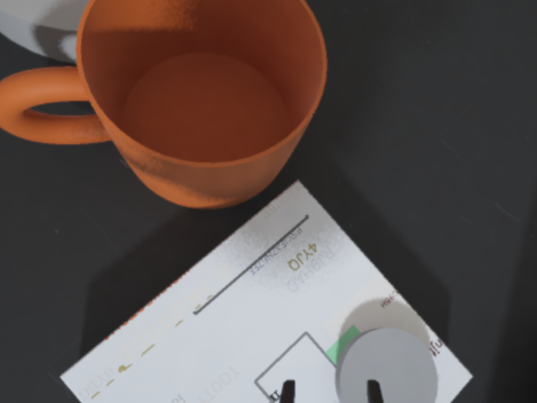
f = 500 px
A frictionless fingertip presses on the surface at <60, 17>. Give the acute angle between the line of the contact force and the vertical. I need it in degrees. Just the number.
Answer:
0
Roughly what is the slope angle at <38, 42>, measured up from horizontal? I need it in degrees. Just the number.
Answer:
90
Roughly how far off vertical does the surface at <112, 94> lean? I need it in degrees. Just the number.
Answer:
3
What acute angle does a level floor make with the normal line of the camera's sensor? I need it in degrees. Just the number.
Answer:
74
